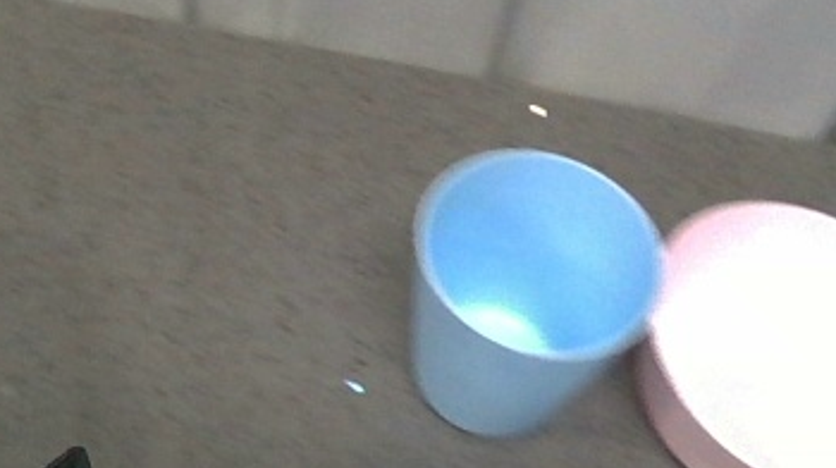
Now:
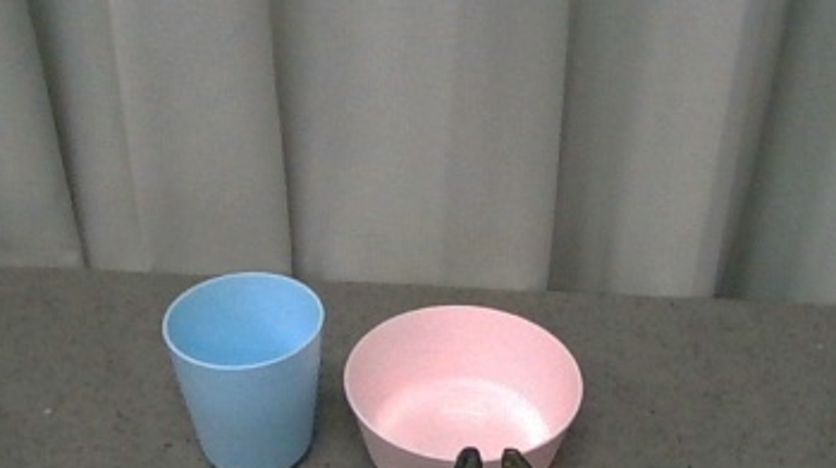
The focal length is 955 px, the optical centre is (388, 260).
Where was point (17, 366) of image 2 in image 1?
[119, 195]
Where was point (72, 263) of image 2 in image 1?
[172, 15]
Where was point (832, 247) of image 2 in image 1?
out of view
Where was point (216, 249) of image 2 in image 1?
[391, 28]
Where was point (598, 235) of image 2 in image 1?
out of view
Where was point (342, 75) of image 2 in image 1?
out of view
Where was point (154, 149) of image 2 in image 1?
out of view
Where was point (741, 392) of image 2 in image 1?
out of view
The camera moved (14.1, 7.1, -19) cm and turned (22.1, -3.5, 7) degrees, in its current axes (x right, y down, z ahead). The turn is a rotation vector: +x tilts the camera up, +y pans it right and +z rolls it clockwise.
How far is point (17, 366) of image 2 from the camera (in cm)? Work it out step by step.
Same point in image 1: (119, 195)
Lens distortion: small
Corrected for the turn = (119, 195) rotated by (-22.1, 3.5, -7) degrees = (185, 603)
Disparity in y = 603 − 366 = 237 px
Pixels from centre = 603 − 260 = 343 px
Depth = (focal length × move down − pixels from centre × move ahead) / disparity = (955 × 7.1 − 343 × (-19)) / 237 = (6780.5 − (-6517)) / 237 = 13297.5 / 237 = 56.1 cm
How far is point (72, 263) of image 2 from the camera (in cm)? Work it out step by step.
Same point in image 1: (172, 15)
Lens distortion: small
Corrected for the turn = (172, 15) rotated by (-22.1, 3.5, -7) degrees = (231, 413)
Disparity in x = 231 − 72 = 159 px
Pixels from centre = 231 − 388 = -157 px
Depth = (focal length × move right − pixels from centre × move ahead) / disparity = (955 × 14.1 − (-157) × (-19)) / 159 = (13465.5 − 2983) / 159 = 10482.5 / 159 = 65.9 cm
